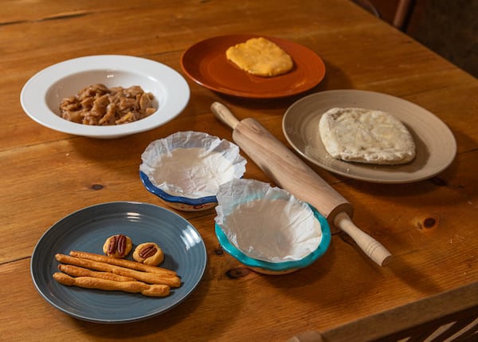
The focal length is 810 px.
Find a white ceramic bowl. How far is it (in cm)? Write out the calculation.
Position in the image: (109, 76)
Endpoints: (20, 95), (189, 88)
Apparent span = sqrt((189 - 20)^2 + (95 - 88)^2) = 169 px
Physical span: about 28.4 cm
Depth = focal length * physical span / apparent span = 810 * 28.4 / 169 = 136.1 cm
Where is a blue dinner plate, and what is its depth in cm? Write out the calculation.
Position in the image: (92, 241)
Endpoints: (30, 270), (204, 246)
Apparent span = sqrt((204 - 30)^2 + (270 - 246)^2) = 176 px
Physical span: about 23.4 cm
Depth = focal length * physical span / apparent span = 810 * 23.4 / 176 = 107.7 cm
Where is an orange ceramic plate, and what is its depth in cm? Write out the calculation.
Position in the image: (244, 82)
Endpoints: (181, 63), (324, 74)
Apparent span = sqrt((324 - 181)^2 + (74 - 63)^2) = 143 px
Physical span: about 26.4 cm
Depth = focal length * physical span / apparent span = 810 * 26.4 / 143 = 149.5 cm
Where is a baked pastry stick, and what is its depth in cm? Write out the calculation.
Position in the image: (120, 271)
Endpoints: (55, 257), (179, 284)
Apparent span = sqrt((179 - 55)^2 + (284 - 257)^2) = 127 px
Physical span: about 16.3 cm
Depth = focal length * physical span / apparent span = 810 * 16.3 / 127 = 104.0 cm
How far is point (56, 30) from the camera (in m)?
1.617
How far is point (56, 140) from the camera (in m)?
1.293
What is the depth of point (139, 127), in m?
1.242
